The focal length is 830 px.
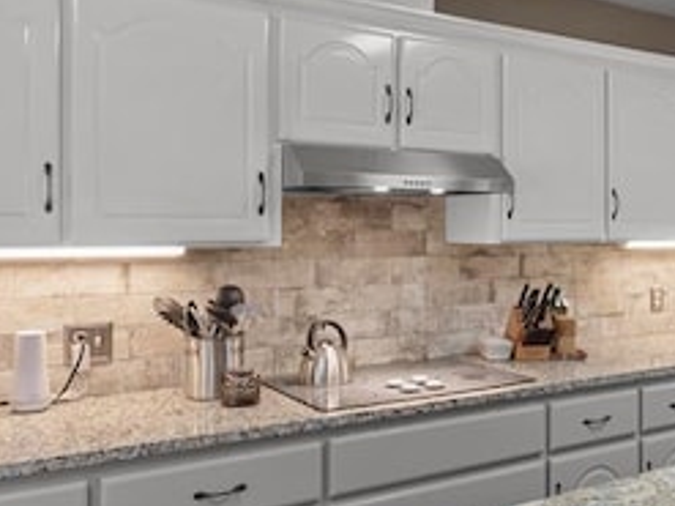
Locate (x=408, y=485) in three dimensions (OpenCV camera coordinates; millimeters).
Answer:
(231, 702, 2547)

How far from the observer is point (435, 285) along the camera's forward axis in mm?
3349

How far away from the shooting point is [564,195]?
10.5 feet

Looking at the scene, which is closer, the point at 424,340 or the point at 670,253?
the point at 424,340

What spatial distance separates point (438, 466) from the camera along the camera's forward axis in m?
2.59

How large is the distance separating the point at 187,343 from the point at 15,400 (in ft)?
1.58

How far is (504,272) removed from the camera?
3.50 metres

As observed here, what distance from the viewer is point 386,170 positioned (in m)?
2.74

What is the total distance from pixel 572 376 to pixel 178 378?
1.34 metres

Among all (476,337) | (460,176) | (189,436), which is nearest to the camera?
(189,436)

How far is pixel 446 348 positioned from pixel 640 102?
135 centimetres

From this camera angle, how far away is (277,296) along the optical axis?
301 cm

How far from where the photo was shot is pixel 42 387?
2573 millimetres

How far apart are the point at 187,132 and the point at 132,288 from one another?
1.88 feet

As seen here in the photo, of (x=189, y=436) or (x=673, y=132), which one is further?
(x=673, y=132)

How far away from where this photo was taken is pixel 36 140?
93.2 inches

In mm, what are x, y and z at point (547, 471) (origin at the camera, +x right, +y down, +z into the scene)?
(728, 749, 2781)

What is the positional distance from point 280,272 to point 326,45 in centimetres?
82

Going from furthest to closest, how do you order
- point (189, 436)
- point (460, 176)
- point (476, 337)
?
point (476, 337), point (460, 176), point (189, 436)

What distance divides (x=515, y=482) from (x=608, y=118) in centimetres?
154

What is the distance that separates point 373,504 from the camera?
2.48 metres

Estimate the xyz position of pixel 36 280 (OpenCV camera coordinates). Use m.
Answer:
(-0.86, 0.07, 2.69)

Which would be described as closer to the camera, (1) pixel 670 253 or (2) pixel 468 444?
(2) pixel 468 444
